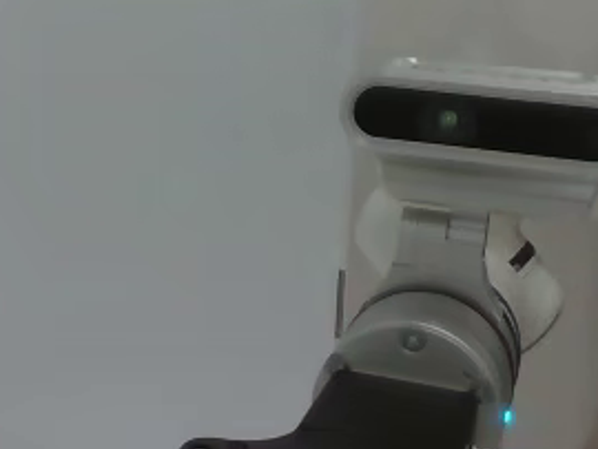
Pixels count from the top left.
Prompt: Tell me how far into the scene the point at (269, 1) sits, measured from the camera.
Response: Looking through the camera, the point at (269, 1) is about 79.2 cm away.

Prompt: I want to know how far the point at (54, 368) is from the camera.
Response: By my estimate, the point at (54, 368) is 83.6 cm from the camera.

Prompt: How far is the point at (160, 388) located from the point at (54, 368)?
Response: The vector from the point at (160, 388) to the point at (54, 368) has a length of 6.8 cm.

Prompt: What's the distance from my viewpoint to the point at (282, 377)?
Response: Relative to the camera, the point at (282, 377) sits at a depth of 82.4 cm.

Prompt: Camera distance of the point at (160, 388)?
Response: The point at (160, 388) has a depth from the camera of 83.2 cm.

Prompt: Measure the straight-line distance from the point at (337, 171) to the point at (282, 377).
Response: The distance of the point at (337, 171) from the point at (282, 377) is about 13.0 cm.

